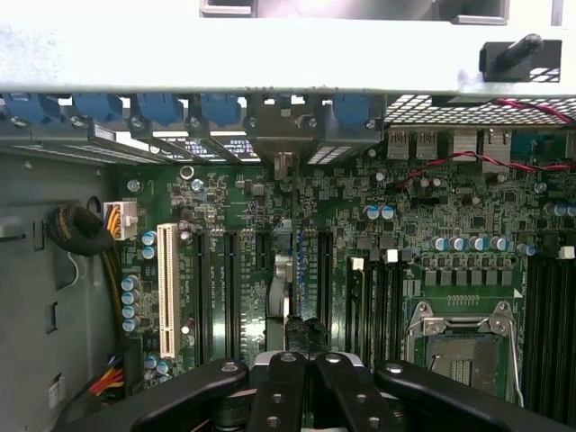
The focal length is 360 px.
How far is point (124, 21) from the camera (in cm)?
8.0
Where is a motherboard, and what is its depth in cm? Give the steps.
Position in the image: (409, 270)
Endpoints: (121, 255), (527, 273)
Size in pixels = √((527 - 121)² + (273 - 255)²) = 406 px
Actual size ≈ 27.5 cm
Distance from the camera = focal length × actual size / size in pixels = 360 × 27.5 / 406 = 24.4 cm
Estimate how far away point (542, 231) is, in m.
0.238
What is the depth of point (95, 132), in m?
0.125
